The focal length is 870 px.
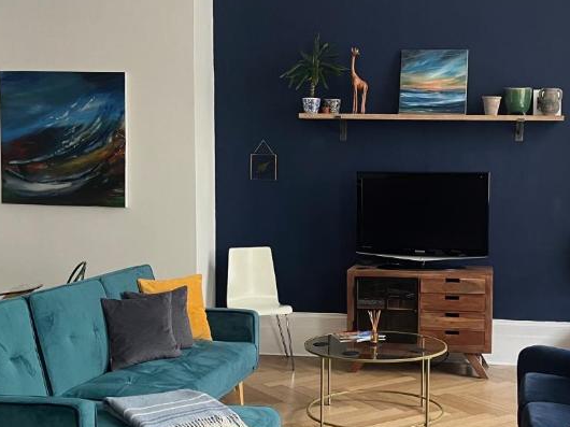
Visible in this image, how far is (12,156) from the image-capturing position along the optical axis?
664 cm

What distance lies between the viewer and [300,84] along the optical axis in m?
6.33

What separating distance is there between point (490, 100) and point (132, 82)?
2.56 metres

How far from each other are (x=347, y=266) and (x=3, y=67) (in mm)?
2923

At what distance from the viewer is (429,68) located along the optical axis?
244 inches

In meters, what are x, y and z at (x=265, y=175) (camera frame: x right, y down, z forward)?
(-0.14, -0.28, 6.58)

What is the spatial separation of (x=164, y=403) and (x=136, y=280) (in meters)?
1.67

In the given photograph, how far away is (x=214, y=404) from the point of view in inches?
143

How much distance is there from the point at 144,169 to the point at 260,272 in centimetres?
113

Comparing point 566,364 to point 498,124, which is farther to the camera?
point 498,124

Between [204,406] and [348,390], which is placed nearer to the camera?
[204,406]

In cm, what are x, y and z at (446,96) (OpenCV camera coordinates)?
(116, -84, 615)

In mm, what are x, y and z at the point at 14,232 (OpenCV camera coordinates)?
(-2007, 147, 6711)

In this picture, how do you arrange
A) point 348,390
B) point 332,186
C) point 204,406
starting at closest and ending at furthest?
point 204,406 < point 348,390 < point 332,186

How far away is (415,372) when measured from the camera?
601cm

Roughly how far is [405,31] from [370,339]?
2.54 metres

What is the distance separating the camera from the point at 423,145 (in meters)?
6.32

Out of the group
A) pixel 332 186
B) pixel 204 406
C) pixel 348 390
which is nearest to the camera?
pixel 204 406

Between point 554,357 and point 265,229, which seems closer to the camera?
point 554,357

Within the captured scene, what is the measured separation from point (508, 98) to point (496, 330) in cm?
169

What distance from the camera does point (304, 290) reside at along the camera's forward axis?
6601mm

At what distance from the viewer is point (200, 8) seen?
6.45 m

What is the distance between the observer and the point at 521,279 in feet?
20.4
